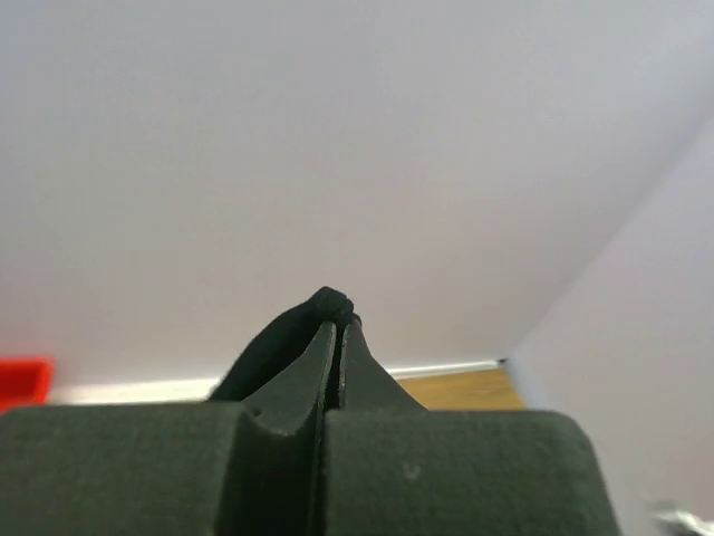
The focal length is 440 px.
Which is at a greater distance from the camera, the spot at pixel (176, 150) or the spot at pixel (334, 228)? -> The spot at pixel (334, 228) is the farther one.
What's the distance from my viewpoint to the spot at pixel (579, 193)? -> Approximately 28 inches.
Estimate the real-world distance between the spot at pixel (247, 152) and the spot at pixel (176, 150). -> Somewhere around 3 inches.
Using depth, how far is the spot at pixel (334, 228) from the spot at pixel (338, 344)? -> Around 19 inches.
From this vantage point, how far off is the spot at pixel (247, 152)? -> Roughly 19 inches from the viewpoint.
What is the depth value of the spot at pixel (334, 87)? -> Looks like 18 inches.
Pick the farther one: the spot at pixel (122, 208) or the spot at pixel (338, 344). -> The spot at pixel (122, 208) is further.
